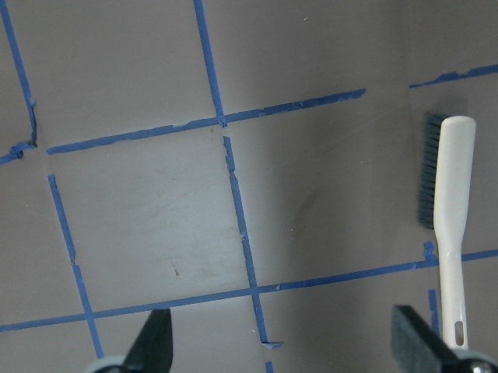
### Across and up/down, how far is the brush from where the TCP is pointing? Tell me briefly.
20.9 cm to the right and 7.5 cm up should do it.

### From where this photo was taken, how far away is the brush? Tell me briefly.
Roughly 40.7 cm from the viewpoint.

